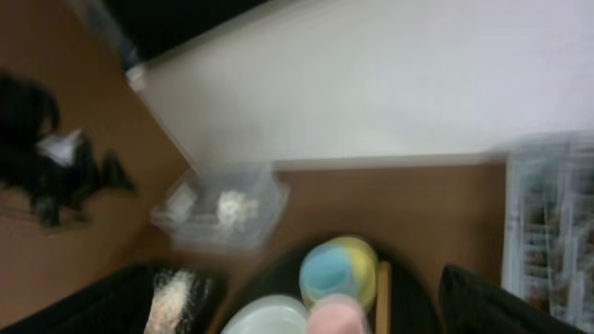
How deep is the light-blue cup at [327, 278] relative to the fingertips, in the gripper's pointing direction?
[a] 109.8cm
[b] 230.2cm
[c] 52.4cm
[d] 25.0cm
[d] 25.0cm
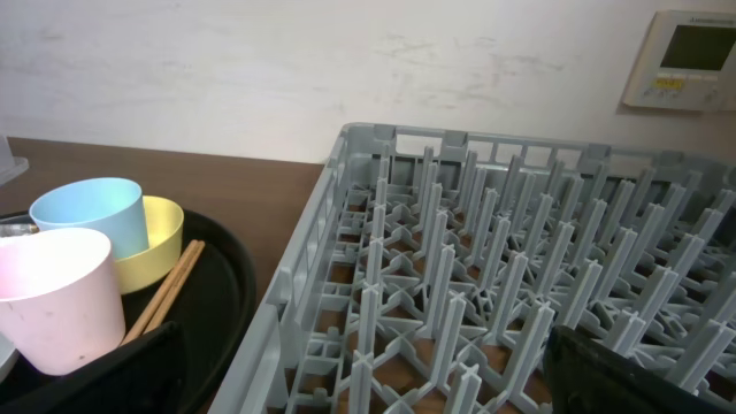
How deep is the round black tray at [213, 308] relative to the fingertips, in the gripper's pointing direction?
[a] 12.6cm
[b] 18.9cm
[b] 18.9cm
